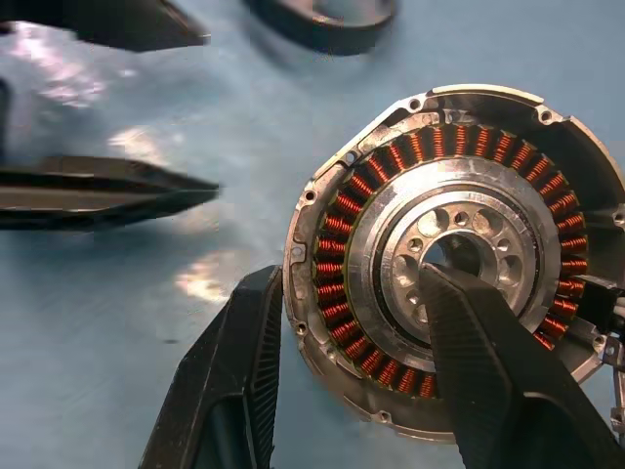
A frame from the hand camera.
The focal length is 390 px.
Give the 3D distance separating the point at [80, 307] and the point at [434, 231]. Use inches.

I'd say 5 in.

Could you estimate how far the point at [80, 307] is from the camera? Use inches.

It's roughly 6 in from the lens.

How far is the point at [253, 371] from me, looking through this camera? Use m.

Roughly 0.06 m from the viewpoint.

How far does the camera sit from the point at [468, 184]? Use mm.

I'd estimate 104 mm.

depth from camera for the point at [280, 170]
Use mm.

Somewhere near 178 mm.

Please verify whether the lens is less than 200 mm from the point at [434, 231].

yes

